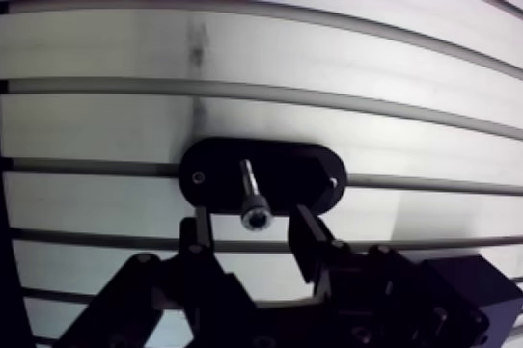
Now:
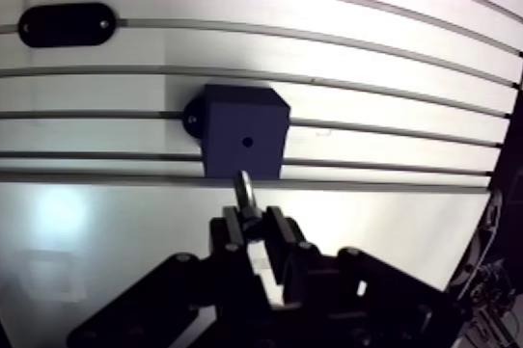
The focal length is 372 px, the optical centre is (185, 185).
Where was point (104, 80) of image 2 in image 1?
hidden
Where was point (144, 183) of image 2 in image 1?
out of view
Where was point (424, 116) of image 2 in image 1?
out of view
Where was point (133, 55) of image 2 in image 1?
[357, 228]
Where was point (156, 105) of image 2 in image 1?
hidden
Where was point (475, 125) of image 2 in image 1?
out of view
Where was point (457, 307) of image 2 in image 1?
on the gripper
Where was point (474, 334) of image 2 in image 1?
out of view
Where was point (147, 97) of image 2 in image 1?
hidden
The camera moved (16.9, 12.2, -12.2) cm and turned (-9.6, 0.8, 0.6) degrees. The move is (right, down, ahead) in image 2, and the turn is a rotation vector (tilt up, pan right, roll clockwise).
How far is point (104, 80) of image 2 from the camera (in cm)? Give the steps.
Match in image 1: hidden, so can't triangulate
Depth by eye ~ 37.4 cm
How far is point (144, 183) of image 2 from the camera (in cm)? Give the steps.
Match in image 1: out of view, so can't triangulate
Depth by eye ~ 42.6 cm
